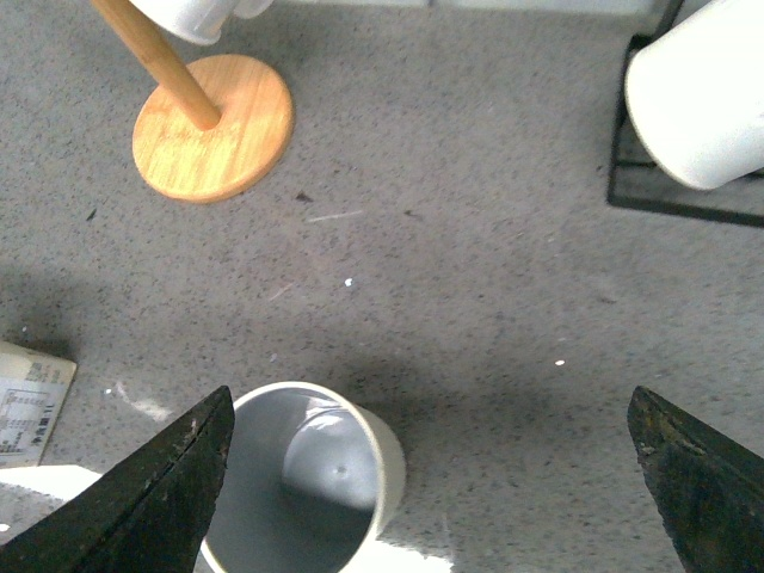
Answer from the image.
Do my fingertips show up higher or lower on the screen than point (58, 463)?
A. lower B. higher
B. higher
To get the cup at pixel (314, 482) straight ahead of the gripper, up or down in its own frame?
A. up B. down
B. down
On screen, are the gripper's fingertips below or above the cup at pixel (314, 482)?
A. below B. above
B. above
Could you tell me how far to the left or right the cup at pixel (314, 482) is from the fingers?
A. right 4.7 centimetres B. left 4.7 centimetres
B. left 4.7 centimetres
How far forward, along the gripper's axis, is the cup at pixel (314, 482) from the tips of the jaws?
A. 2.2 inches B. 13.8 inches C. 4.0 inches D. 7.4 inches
C. 4.0 inches
